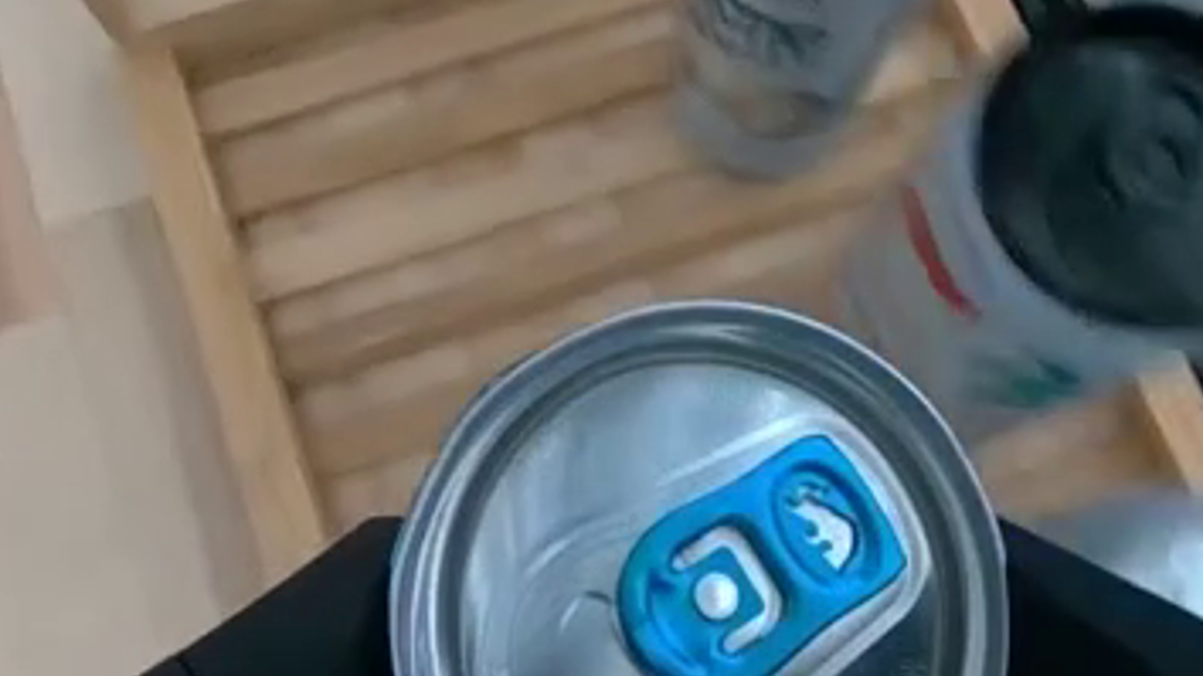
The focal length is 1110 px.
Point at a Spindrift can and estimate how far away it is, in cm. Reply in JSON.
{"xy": [1102, 225], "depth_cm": 16.7}
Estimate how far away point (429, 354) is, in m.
0.32
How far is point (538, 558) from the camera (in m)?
0.09
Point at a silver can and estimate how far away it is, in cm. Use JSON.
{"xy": [705, 602], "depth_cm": 8.8}
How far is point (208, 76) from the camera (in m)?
0.33
